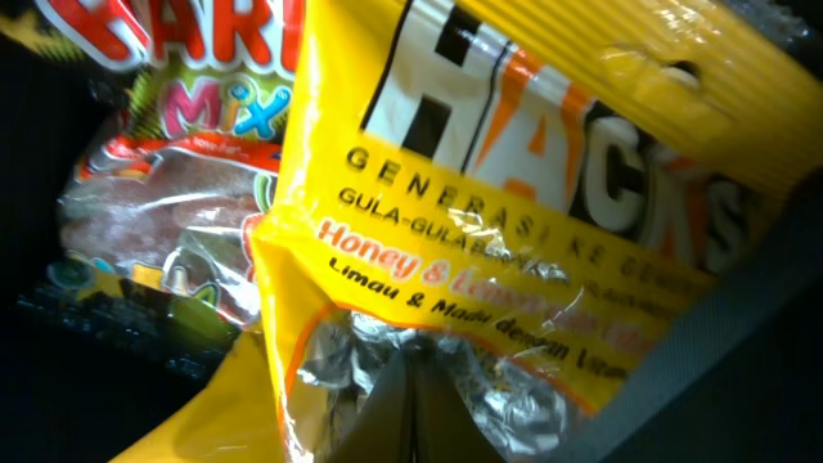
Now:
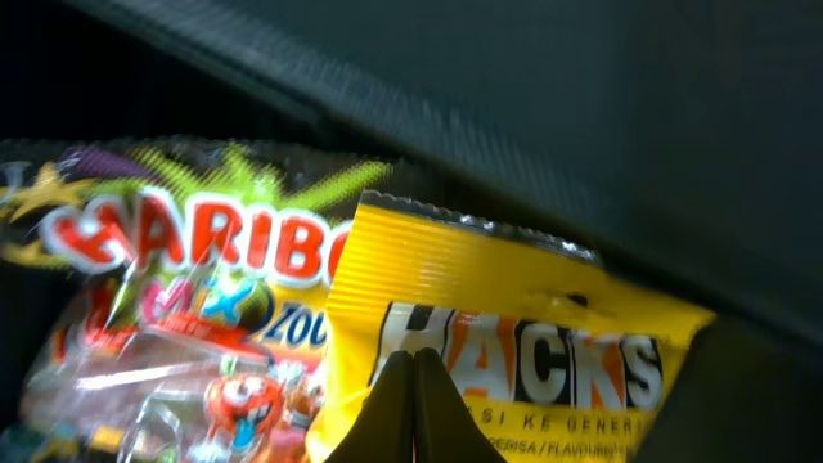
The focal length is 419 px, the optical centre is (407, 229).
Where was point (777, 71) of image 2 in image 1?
out of view
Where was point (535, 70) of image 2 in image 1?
out of view
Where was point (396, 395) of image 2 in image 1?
on the gripper
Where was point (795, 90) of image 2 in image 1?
out of view
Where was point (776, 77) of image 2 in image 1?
out of view
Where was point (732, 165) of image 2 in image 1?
out of view
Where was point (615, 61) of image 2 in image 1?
out of view
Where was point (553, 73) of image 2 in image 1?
out of view
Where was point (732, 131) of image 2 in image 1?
out of view
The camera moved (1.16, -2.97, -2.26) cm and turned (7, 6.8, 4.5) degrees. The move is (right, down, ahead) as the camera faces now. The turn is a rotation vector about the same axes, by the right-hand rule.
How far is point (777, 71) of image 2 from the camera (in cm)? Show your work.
In image 1: out of view, so can't triangulate
Estimated depth ≈ 11.6 cm
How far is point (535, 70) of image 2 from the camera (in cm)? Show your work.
In image 1: out of view, so can't triangulate
Estimated depth ≈ 11.9 cm
